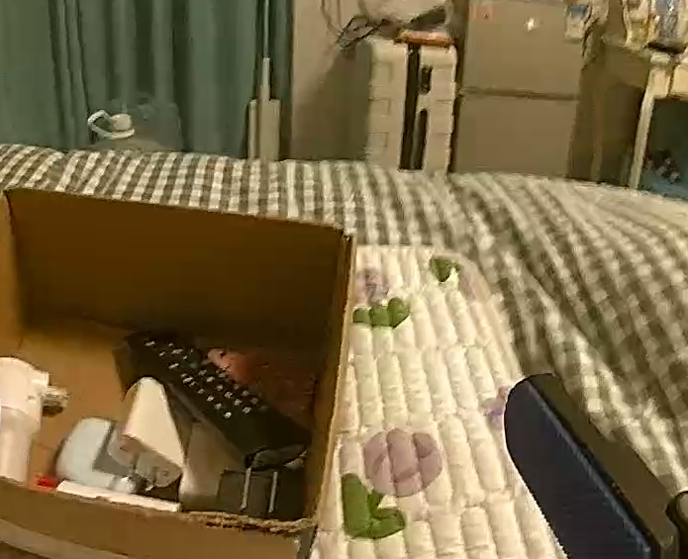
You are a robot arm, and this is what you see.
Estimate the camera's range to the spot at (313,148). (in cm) 229.4 cm.
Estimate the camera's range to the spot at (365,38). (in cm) 178.4 cm.
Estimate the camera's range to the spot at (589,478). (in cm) 8.1 cm.
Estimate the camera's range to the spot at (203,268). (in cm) 37.4 cm.
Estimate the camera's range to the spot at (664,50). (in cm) 170.0 cm.
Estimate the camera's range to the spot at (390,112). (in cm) 177.2 cm.
